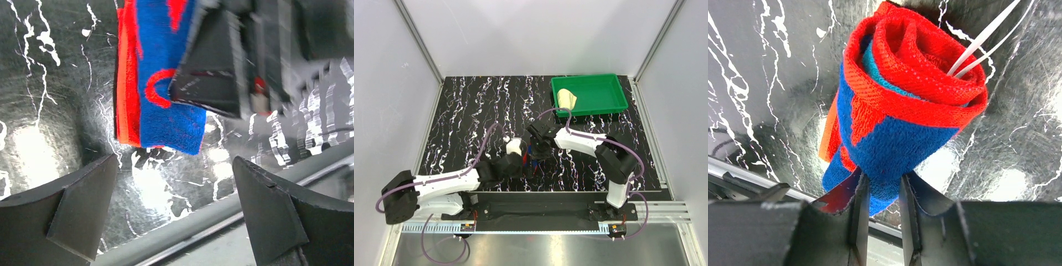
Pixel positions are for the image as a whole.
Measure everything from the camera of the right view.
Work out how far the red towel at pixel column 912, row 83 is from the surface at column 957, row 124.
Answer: Approximately 0.026m.
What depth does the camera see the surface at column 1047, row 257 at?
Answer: 0.029m.
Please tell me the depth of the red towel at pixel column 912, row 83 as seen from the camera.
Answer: Its depth is about 0.080m.
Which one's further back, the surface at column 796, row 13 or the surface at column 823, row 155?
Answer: The surface at column 823, row 155 lies farther out.
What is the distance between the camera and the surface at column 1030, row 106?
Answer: About 0.123m.
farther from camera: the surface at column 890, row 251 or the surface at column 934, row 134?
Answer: The more distant is the surface at column 890, row 251.
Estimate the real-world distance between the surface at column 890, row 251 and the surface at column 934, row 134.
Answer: It's about 0.252m.
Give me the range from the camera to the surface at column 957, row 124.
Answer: Approximately 0.089m.
